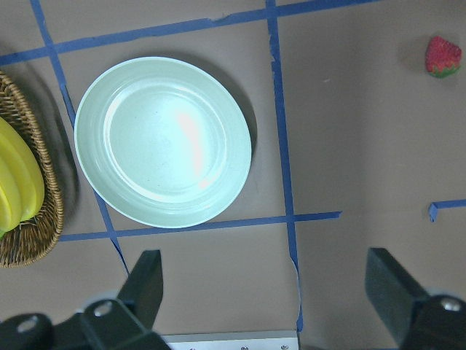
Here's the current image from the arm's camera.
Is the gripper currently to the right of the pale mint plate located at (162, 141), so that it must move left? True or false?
True

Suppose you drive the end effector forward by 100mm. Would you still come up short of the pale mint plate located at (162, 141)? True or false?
True

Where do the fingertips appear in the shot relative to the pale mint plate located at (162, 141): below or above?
Below

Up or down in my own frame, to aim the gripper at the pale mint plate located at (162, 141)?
Up

